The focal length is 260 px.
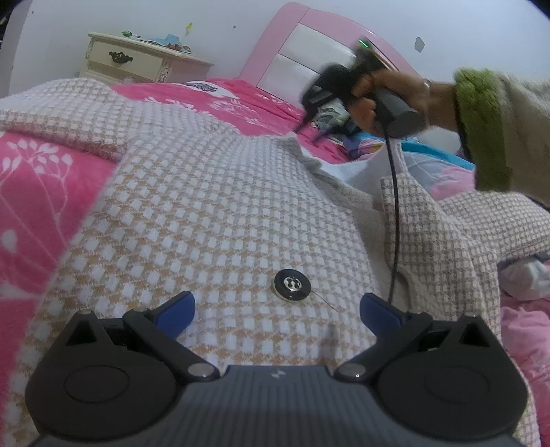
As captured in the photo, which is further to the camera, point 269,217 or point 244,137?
point 244,137

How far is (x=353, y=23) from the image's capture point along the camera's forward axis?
883 mm

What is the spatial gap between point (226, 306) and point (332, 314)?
82mm

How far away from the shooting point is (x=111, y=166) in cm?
19.1

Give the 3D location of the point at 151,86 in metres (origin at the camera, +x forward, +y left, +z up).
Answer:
(0.422, 0.260, 0.304)

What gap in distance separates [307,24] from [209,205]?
3.986 feet

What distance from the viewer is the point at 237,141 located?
339 millimetres

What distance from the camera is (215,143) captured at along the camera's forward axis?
0.954 ft

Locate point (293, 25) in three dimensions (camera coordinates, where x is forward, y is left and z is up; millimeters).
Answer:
(926, -81, 988)

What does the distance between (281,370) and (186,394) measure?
0.025 m

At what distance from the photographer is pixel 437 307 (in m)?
0.261

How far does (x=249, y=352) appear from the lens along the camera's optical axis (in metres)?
0.131

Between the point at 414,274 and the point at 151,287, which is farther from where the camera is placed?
the point at 414,274

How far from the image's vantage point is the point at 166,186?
0.618 ft

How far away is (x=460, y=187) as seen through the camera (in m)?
0.407

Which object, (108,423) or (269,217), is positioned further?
(269,217)

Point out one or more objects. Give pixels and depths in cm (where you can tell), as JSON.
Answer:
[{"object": "beige-and-white checked knit jacket", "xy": [213, 213], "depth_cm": 20.5}, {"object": "pink floral bedspread", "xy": [38, 193]}]

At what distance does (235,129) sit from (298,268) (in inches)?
10.62
